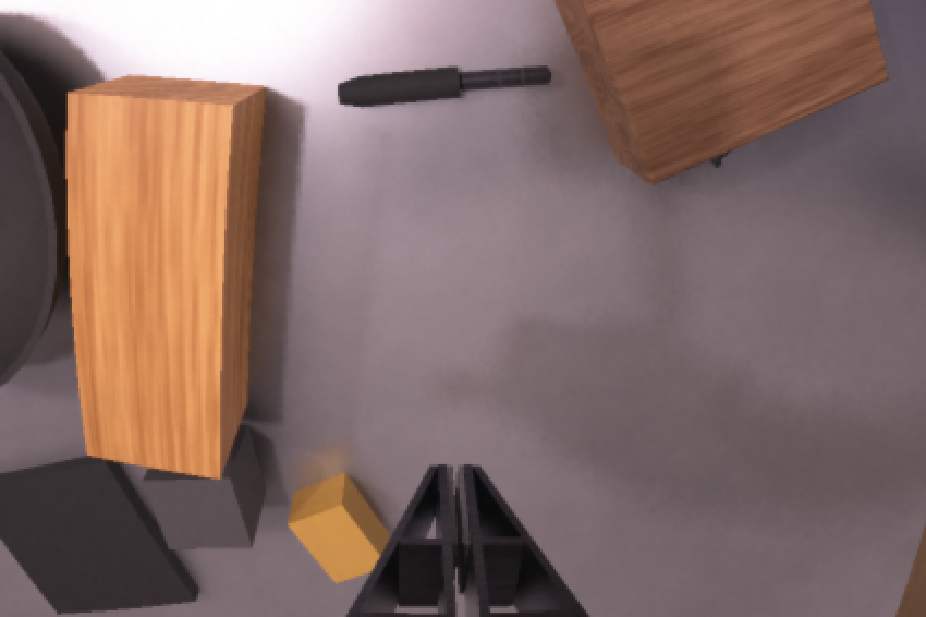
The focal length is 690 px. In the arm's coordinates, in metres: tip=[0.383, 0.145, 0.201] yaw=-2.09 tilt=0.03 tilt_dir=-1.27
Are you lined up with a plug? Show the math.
Plug: pixel (434, 83)
Spot straight below the gripper: (430, 283)
Offset right in the picture: about 0.000 m
Offset up in the picture: about 0.071 m
Picture right, in the arm's axes = (cos(yaw), sin(yaw)) = (cos(-2.09), sin(-2.09)) = (-0.496, -0.868)
Picture up, in the arm's axes = (-sin(yaw), cos(yaw)) = (0.868, -0.496)
Move = offset right * picture right + offset up * picture up = 0.000 * (-0.496, -0.868) + 0.071 * (0.868, -0.496) = (0.062, -0.035) m
New position = tip + move = (0.383, 0.145) + (0.062, -0.035) = (0.445, 0.110) m
Length of the move = sqrt(0.062^2 + (-0.035)^2) = 0.071 m
Lined up (within 0.02 m)? 0.071 >= 0.02, so no
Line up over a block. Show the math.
Block: pixel (162, 264)
Spot straight below the gripper: (430, 283)
Offset right in the picture: about -0.080 m
Offset up in the picture: about 0.026 m
Picture right, in the arm's axes = (cos(yaw), sin(yaw)) = (cos(-2.09), sin(-2.09)) = (-0.496, -0.868)
Picture up, in the arm's axes = (-sin(yaw), cos(yaw)) = (0.868, -0.496)
Move = offset right * picture right + offset up * picture up = -0.080 * (-0.496, -0.868) + 0.026 * (0.868, -0.496) = (0.062, 0.057) m
New position = tip + move = (0.383, 0.145) + (0.062, 0.057) = (0.445, 0.202) m
Length of the move = sqrt(0.062^2 + 0.057^2) = 0.084 m
Lined up before moving (within 0.02 m)? 0.084 >= 0.02, so no
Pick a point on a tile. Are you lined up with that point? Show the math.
Tile: pixel (83, 537)
Spot straight below the gripper: (430, 283)
Offset right in the picture: about -0.160 m
Offset up in the picture: about -0.128 m
Picture right, in the arm's axes = (cos(yaw), sin(yaw)) = (cos(-2.09), sin(-2.09)) = (-0.496, -0.868)
Picture up, in the arm's axes = (-sin(yaw), cos(yaw)) = (0.868, -0.496)
Move = offset right * picture right + offset up * picture up = -0.160 * (-0.496, -0.868) + (-0.128) * (0.868, -0.496) = (-0.032, 0.202) m
New position = tip + move = (0.383, 0.145) + (-0.032, 0.202) = (0.351, 0.347) m
Length of the move = sqrt((-0.032)^2 + 0.202^2) = 0.205 m
Lined up (within 0.02 m)? 0.205 >= 0.02, so no
